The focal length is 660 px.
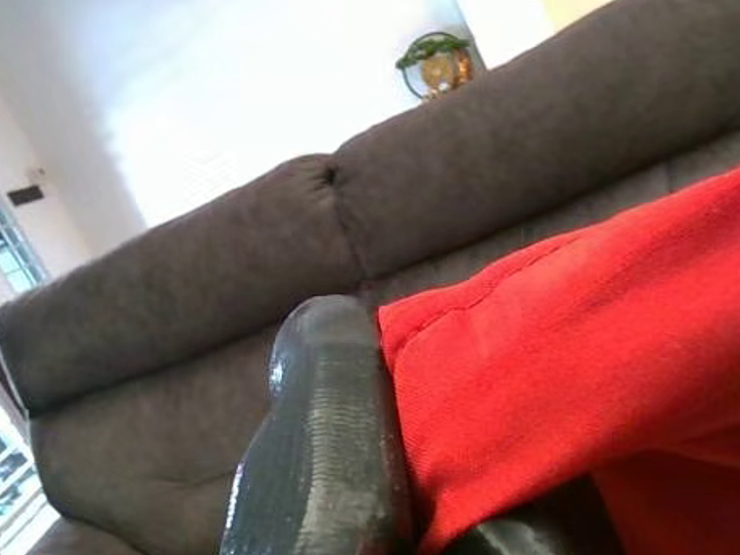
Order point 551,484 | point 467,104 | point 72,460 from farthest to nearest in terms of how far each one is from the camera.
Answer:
point 72,460 > point 467,104 > point 551,484

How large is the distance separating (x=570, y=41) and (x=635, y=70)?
0.299 ft

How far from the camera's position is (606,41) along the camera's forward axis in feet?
2.78

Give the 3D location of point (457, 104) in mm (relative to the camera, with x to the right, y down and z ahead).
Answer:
(117, -233, 887)

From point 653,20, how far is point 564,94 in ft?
0.47

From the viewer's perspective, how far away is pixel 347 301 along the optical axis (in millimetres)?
83

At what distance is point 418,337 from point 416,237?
0.84 metres

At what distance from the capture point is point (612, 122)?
845 millimetres

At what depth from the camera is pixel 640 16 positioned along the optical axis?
0.85 m

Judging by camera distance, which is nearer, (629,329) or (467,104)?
(629,329)

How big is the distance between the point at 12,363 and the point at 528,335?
119.8 centimetres

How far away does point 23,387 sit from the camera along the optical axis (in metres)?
1.08

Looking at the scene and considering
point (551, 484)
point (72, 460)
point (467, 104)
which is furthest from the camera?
point (72, 460)

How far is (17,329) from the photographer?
1.07 m

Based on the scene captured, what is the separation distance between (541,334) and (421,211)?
842 millimetres

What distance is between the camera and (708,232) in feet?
0.20

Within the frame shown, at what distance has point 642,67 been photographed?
2.735 ft

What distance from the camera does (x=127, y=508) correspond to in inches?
39.56

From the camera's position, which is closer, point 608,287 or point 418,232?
point 608,287

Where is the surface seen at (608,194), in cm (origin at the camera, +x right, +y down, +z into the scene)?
(31.1, -10.8, 87.2)

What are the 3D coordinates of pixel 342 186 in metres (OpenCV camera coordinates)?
(-0.040, -0.130, 0.942)

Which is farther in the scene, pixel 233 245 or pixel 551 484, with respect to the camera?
pixel 233 245
